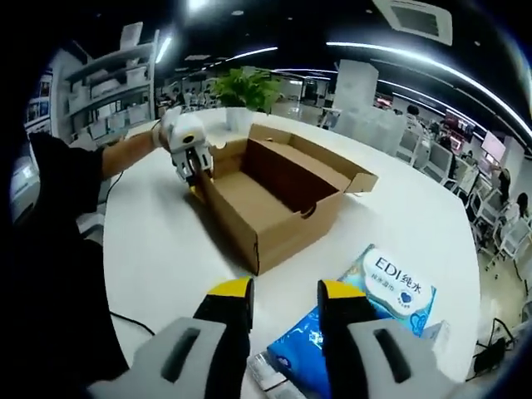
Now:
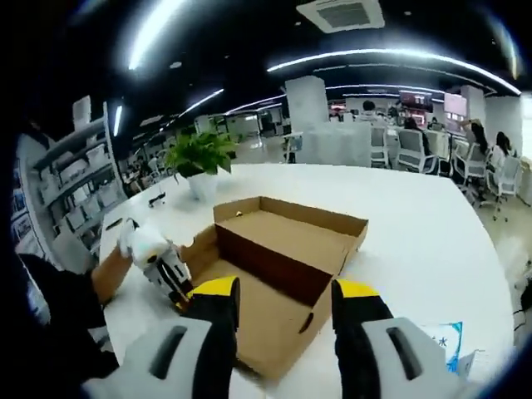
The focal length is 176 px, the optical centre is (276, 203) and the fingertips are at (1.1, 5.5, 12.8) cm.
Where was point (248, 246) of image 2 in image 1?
[273, 159]
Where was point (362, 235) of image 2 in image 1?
[371, 183]
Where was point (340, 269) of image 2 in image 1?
[345, 188]
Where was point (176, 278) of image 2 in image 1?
[199, 165]
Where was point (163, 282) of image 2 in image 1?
[186, 166]
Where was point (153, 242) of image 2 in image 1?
[195, 125]
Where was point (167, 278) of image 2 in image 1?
[190, 164]
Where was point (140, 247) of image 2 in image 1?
[182, 126]
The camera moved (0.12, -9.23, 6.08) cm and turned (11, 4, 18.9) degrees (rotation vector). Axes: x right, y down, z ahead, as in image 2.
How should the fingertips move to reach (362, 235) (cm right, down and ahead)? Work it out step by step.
Same point in image 1: (371, 183)
Lens distortion: too large to triangulate
Depth by eye ≈ 29.8 cm
Right of the camera ≈ 16.1 cm
Down from the camera ≈ 6.0 cm
From the fingertips = (right, down, depth) − fingertips = (16.1, 6.0, 29.8) − (1.1, 5.5, 12.8) = (15.0, 0.5, 17.0) cm
Between the fingers? no
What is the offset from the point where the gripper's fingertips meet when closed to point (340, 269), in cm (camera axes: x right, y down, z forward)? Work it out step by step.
Same point in image 1: (345, 188)
Lens distortion: too large to triangulate
Depth by eye ≈ 21.3 cm
Right of the camera ≈ 8.5 cm
Down from the camera ≈ 8.9 cm
From the fingertips = (right, down, depth) − fingertips = (8.5, 8.9, 21.3) − (1.1, 5.5, 12.8) = (7.4, 3.4, 8.5) cm
Between the fingers? no
